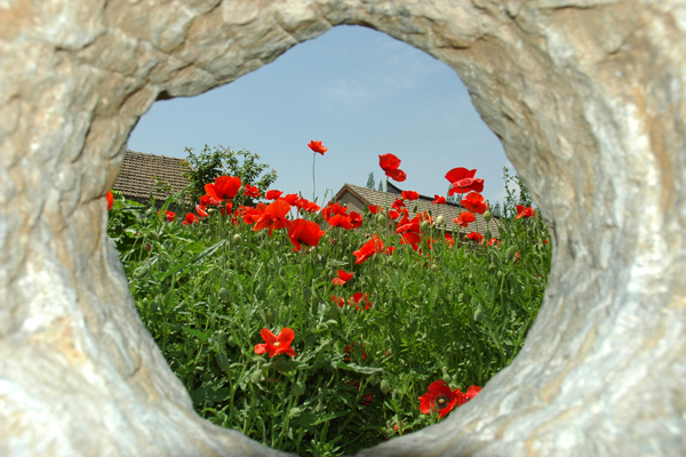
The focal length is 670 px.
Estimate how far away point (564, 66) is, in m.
0.865
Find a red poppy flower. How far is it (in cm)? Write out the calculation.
Location: (277, 343)
Endpoints: (255, 345), (292, 341)
Size in the image = sqrt((292 - 255)**2 + (345 - 341)**2) = 37 px
Physical size ~ 7.0 cm
Distance from the camera = focal length * physical size / size in the image = 670 * 7.0 / 37 = 126.8 cm
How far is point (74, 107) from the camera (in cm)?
84.5
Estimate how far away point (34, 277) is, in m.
0.810
